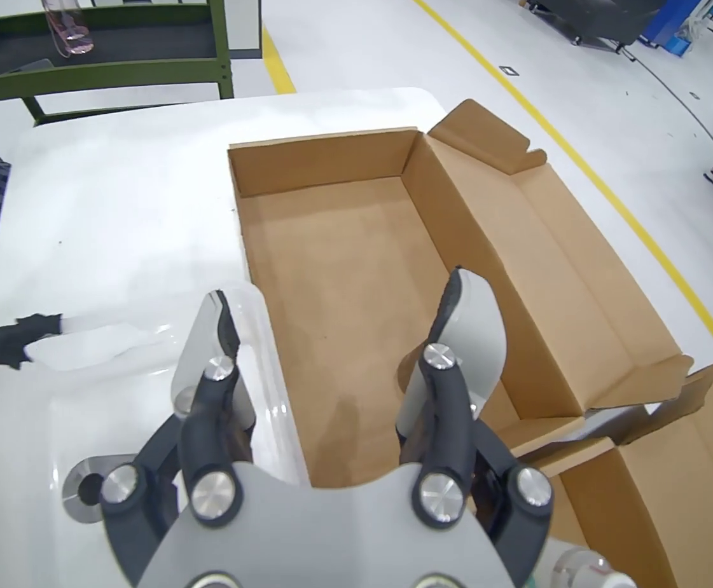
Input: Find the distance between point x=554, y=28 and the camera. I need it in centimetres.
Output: about 270.5 centimetres
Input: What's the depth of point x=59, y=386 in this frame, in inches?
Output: about 8.9 inches
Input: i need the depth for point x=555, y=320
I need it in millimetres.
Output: about 274 millimetres
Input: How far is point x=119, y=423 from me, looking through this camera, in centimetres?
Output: about 22.8 centimetres
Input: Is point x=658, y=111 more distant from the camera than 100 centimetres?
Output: yes
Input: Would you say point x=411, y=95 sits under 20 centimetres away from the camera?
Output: no
